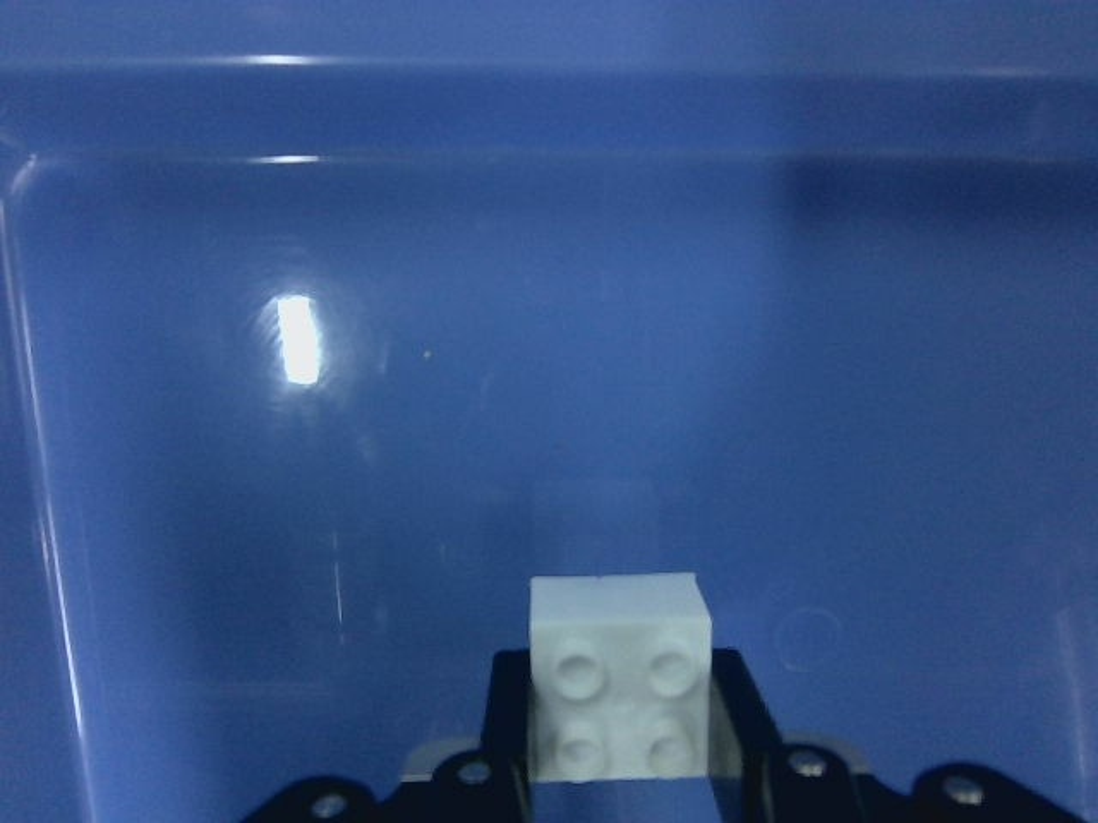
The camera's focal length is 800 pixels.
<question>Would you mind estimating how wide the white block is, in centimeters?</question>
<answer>3</answer>
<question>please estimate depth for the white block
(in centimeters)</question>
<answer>14</answer>
